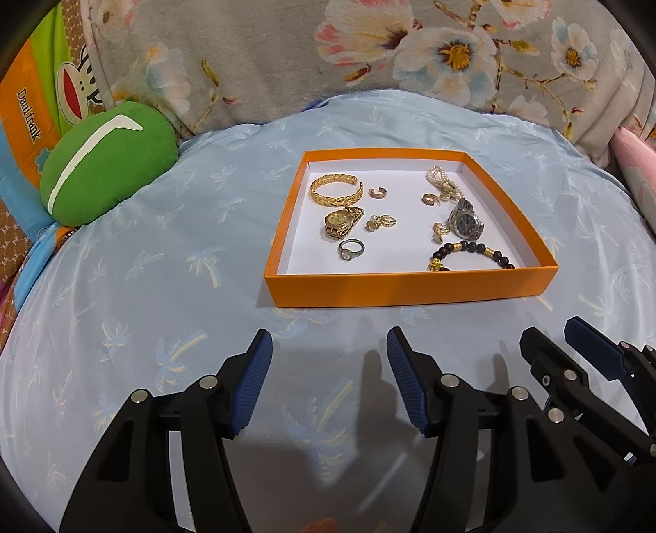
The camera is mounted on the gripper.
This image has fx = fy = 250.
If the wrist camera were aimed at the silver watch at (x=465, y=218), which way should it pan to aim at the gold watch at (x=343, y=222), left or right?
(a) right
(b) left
b
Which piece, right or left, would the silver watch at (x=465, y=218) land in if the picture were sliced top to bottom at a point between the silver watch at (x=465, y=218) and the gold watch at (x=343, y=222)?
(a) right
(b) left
a
